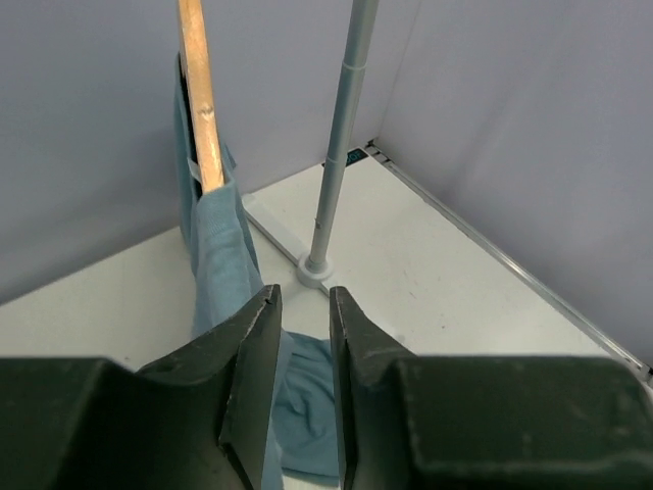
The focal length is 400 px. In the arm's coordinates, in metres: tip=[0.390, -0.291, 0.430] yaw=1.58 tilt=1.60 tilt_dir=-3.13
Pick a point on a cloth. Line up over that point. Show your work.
Cloth: at (302, 439)
Where the gripper would land: below the image
Error right in the image ≈ 0.046 m
Error up in the image ≈ 0.058 m
Image right, in the arm's axes = (cos(yaw), sin(yaw)) = (cos(1.58), sin(1.58)) = (-0.009, 1.000)
Image up, in the arm's axes = (-sin(yaw), cos(yaw)) = (-1.000, -0.009)
Move = error right · image right + error up · image up = 0.046 · (-0.009, 1.000) + 0.058 · (-1.000, -0.009) = (-0.058, 0.045) m
Goal = tip + move = (0.390, -0.291) + (-0.058, 0.045) = (0.332, -0.246) m
Length of the move = √((-0.058)² + 0.045²) = 0.073 m
Lined up already (within 0.02 m)? 0.073 ≥ 0.02, so no
